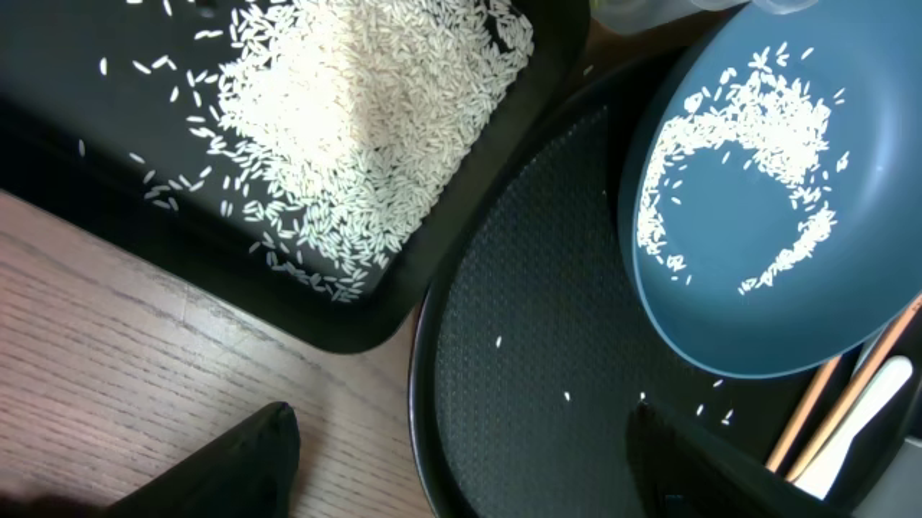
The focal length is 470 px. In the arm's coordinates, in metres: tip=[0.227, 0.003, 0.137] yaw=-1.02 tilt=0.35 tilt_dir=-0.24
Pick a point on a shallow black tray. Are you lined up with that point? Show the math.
Shallow black tray: at (65, 105)
Where the gripper would land: (388, 268)
Error right in the picture ~ -0.128 m
Error up in the picture ~ 0.074 m
Picture right, in the arm's axes = (cos(yaw), sin(yaw)) = (cos(-1.02), sin(-1.02)) = (0.523, -0.852)
Picture up, in the arm's axes = (-sin(yaw), cos(yaw)) = (0.852, 0.523)
Move = error right * picture right + error up * picture up = -0.128 * (0.523, -0.852) + 0.074 * (0.852, 0.523) = (-0.004, 0.148) m
New position = tip + move = (0.227, 0.003) + (-0.004, 0.148) = (0.223, 0.151) m
Length of the move = sqrt((-0.004)**2 + 0.148**2) = 0.148 m
Lined up (within 0.02 m)? 0.148 >= 0.02, so no
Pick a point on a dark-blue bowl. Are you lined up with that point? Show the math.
Dark-blue bowl: at (759, 331)
Where the gripper would land: (388, 268)
Error right in the picture ~ 0.213 m
Error up in the picture ~ -0.045 m
Picture right, in the arm's axes = (cos(yaw), sin(yaw)) = (cos(-1.02), sin(-1.02)) = (0.523, -0.852)
Picture up, in the arm's axes = (-sin(yaw), cos(yaw)) = (0.852, 0.523)
Move = error right * picture right + error up * picture up = 0.213 * (0.523, -0.852) + (-0.045) * (0.852, 0.523) = (0.073, -0.205) m
New position = tip + move = (0.227, 0.003) + (0.073, -0.205) = (0.300, -0.202) m
Length of the move = sqrt(0.073**2 + (-0.205)**2) = 0.218 m
Lined up (within 0.02 m)? 0.218 >= 0.02, so no
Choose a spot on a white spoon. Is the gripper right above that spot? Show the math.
White spoon: at (898, 376)
Where the gripper would land: (388, 268)
Error right in the picture ~ 0.341 m
Error up in the picture ~ -0.090 m
Picture right, in the arm's axes = (cos(yaw), sin(yaw)) = (cos(-1.02), sin(-1.02)) = (0.523, -0.852)
Picture up, in the arm's axes = (-sin(yaw), cos(yaw)) = (0.852, 0.523)
Move = error right * picture right + error up * picture up = 0.341 * (0.523, -0.852) + (-0.090) * (0.852, 0.523) = (0.102, -0.338) m
New position = tip + move = (0.227, 0.003) + (0.102, -0.338) = (0.329, -0.335) m
Length of the move = sqrt(0.102**2 + (-0.338)**2) = 0.353 m
Lined up (within 0.02 m)? 0.353 >= 0.02, so no
